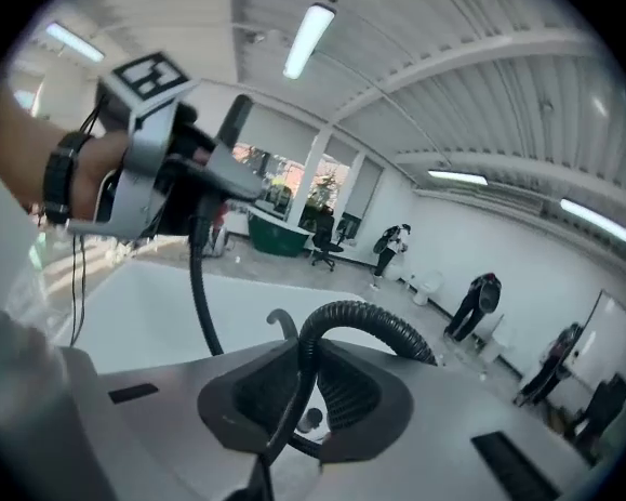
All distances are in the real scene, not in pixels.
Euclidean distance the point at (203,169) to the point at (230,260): 7.7 feet
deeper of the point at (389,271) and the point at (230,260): the point at (389,271)
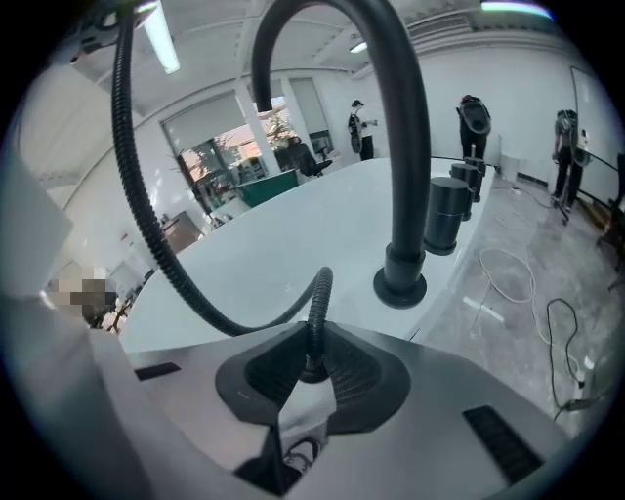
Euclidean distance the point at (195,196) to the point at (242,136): 4.9 feet
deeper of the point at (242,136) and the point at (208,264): the point at (242,136)
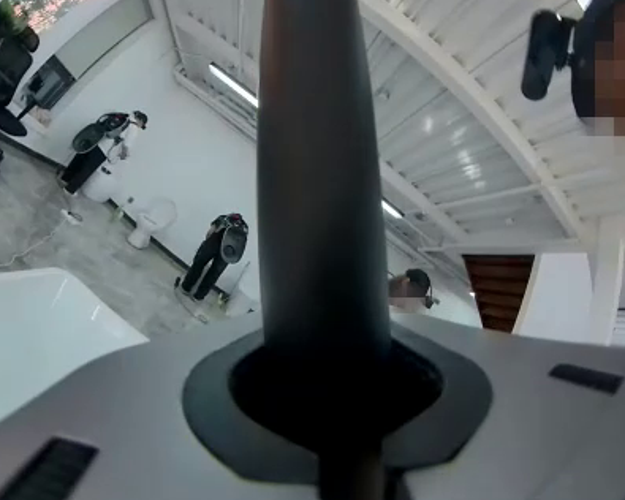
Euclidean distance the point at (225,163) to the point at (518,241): 14.6 feet
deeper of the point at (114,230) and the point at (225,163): the point at (225,163)
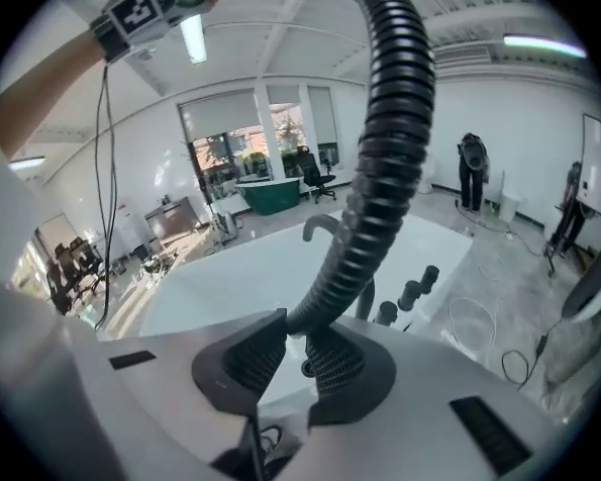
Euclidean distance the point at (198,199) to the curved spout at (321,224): 10.6 feet
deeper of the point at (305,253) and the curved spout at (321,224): the point at (305,253)
